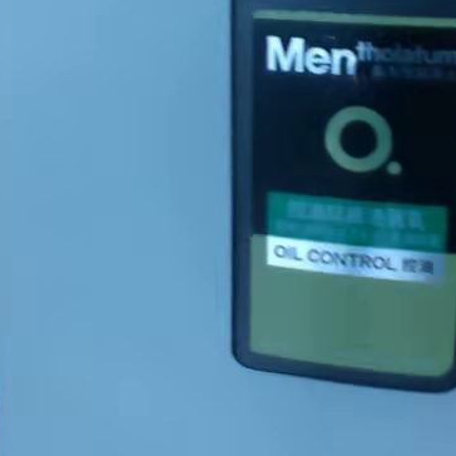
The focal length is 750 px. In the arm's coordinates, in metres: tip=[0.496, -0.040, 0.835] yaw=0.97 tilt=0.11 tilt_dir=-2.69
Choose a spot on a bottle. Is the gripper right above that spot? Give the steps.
Bottle: at (361, 181)
Spot straight below the gripper: (294, 199)
Offset right in the image ≈ 0.015 m
Offset up in the image ≈ 0.006 m
Image right, in the arm's axes = (cos(yaw), sin(yaw)) = (cos(0.97), sin(0.97)) = (0.565, 0.825)
Image up, in the arm's axes = (-sin(yaw), cos(yaw)) = (-0.825, 0.565)
Move = offset right · image right + offset up · image up = 0.015 · (0.565, 0.825) + 0.006 · (-0.825, 0.565) = (0.004, 0.016) m
New position = tip + move = (0.496, -0.040) + (0.004, 0.016) = (0.500, -0.024) m
Distance to move = √(0.004² + 0.016²) = 0.016 m
Lined up (within 0.02 m)? 0.016 < 0.02, so yes
